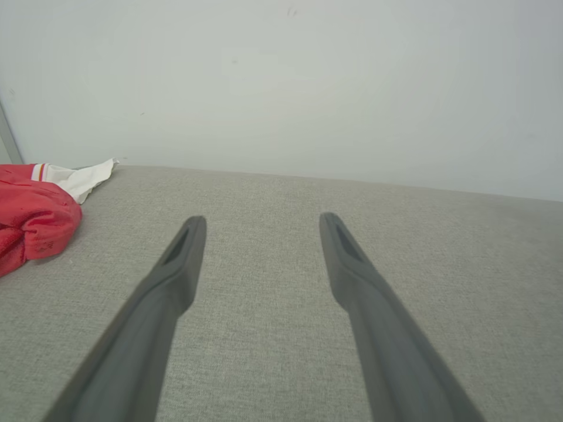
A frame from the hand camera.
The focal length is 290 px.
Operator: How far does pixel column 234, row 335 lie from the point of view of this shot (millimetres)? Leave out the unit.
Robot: 223
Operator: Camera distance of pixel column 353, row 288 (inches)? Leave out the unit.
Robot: 3.0
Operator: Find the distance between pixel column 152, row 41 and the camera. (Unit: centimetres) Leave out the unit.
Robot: 54.1
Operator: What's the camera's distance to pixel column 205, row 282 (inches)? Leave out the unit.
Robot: 10.3
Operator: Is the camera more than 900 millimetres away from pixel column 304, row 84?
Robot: no
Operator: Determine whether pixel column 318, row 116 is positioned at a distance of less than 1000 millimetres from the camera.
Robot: yes
